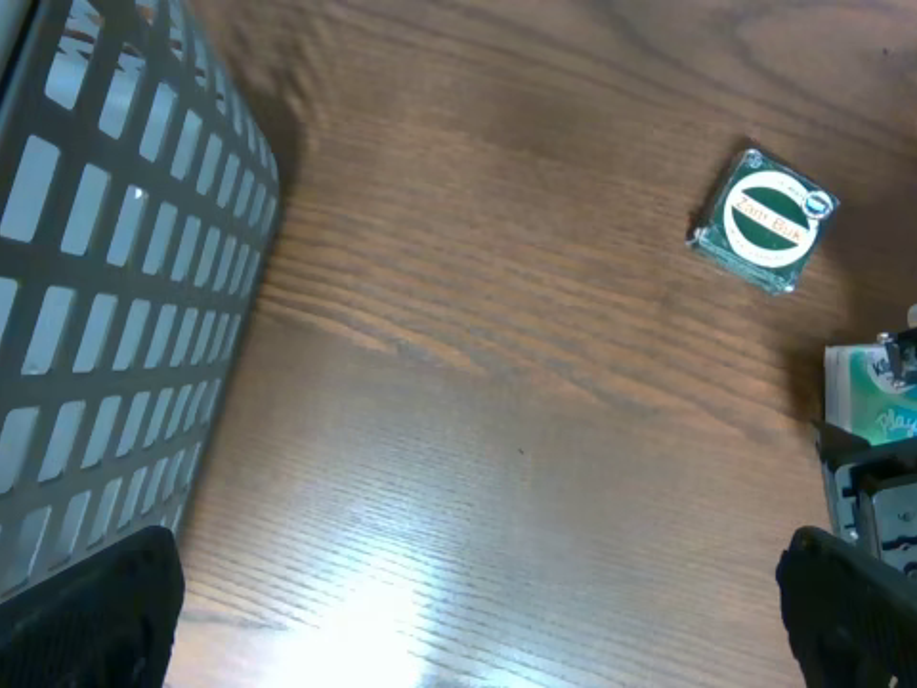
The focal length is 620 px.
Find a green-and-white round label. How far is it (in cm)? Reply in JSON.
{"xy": [772, 209], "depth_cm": 36.0}
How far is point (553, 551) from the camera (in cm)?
37.7
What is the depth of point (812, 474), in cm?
37.5
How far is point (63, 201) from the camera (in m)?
0.17
